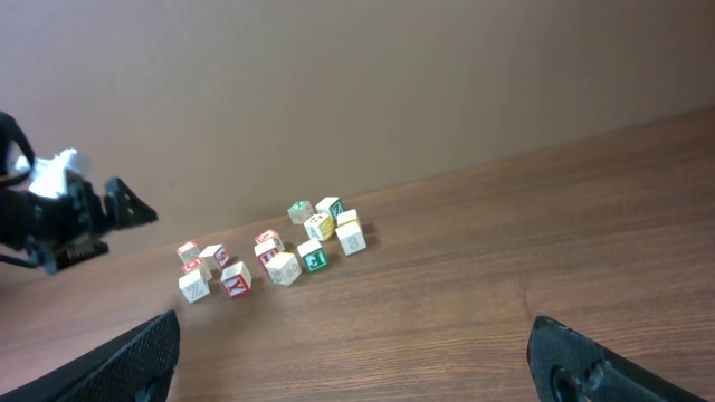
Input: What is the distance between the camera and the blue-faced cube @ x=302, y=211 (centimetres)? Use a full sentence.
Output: Looking through the camera, the blue-faced cube @ x=302, y=211 is about 60.7 centimeters away.
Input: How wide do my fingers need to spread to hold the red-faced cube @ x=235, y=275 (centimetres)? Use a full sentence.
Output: To grasp the red-faced cube @ x=235, y=275, the gripper must open about 3.5 centimeters.
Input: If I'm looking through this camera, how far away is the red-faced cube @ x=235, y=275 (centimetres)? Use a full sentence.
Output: From the look of it, the red-faced cube @ x=235, y=275 is 47.7 centimeters from the camera.
